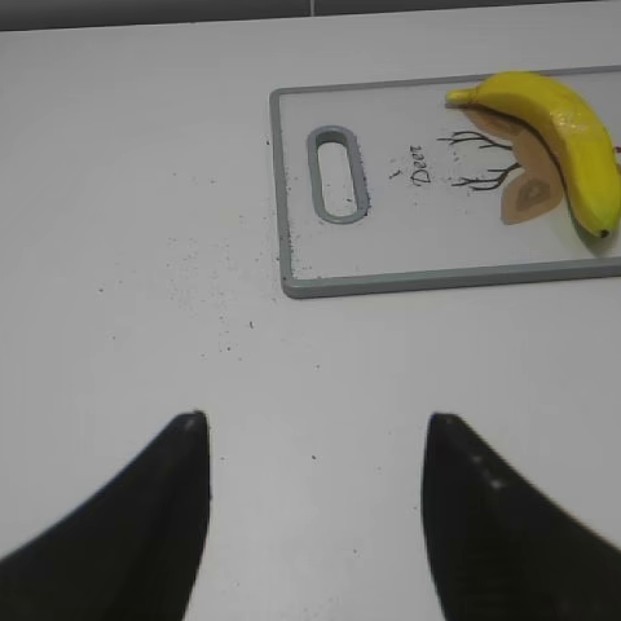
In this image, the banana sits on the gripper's right.
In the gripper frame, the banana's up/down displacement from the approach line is 0.02 m up.
